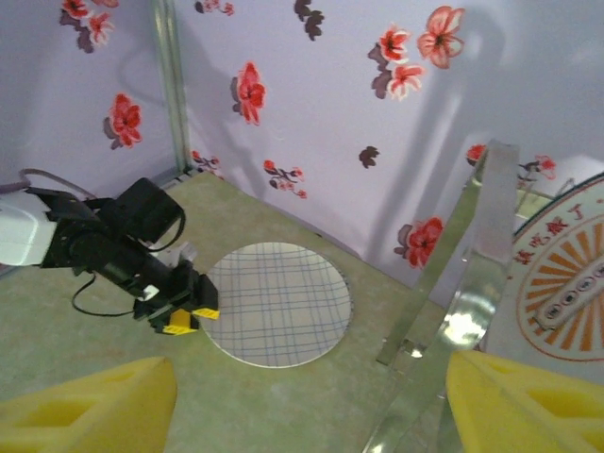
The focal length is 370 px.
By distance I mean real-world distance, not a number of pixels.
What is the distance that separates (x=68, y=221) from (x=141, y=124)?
1.642 feet

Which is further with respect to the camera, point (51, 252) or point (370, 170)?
point (370, 170)

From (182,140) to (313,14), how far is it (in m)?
0.46

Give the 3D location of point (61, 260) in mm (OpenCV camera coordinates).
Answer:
(-247, 33, 370)

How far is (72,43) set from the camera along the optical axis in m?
0.61

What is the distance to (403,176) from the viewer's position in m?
0.59

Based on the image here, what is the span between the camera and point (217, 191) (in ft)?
2.77

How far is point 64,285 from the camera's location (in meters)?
0.62

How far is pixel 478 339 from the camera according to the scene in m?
0.18

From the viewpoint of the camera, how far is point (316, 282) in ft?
2.17

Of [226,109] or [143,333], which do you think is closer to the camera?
[143,333]

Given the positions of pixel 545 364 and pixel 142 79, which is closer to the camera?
pixel 545 364

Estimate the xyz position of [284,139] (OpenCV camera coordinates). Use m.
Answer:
(-0.038, -0.168, 0.701)

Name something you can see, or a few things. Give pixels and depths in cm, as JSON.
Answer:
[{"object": "grid plate", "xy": [276, 302], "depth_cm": 62.3}]

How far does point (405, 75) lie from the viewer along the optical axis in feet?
1.66

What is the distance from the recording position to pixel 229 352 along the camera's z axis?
547mm

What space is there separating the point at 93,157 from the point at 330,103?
1.622 ft

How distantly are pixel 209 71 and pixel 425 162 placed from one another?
46.0 cm
